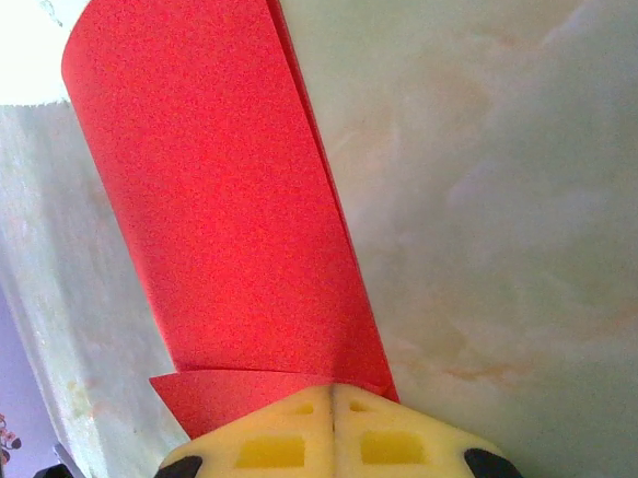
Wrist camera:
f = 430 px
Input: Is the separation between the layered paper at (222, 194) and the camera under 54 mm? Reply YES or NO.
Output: NO
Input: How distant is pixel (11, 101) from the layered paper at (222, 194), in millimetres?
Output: Estimated: 207 mm.
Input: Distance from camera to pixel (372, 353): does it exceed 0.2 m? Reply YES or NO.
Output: NO
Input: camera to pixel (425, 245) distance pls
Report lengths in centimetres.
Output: Close to 6.7 cm.
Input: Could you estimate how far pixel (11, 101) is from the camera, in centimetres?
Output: That's 23.3 cm.
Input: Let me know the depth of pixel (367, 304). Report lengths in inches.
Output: Roughly 3.1 in from the viewpoint.
